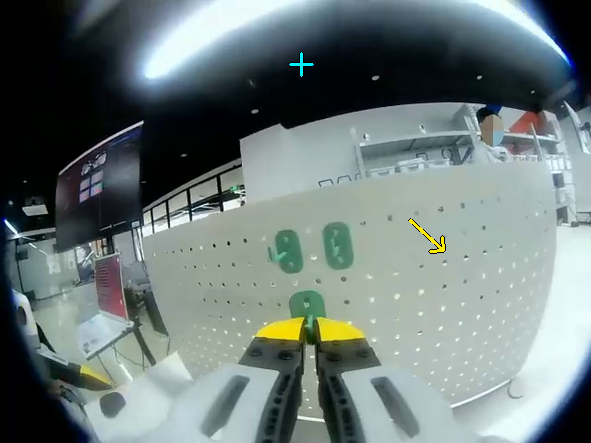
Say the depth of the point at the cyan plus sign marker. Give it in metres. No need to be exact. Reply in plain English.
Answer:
The camera sees the point at the cyan plus sign marker at a depth of 1.6 m.
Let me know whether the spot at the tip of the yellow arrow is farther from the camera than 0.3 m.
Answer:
no
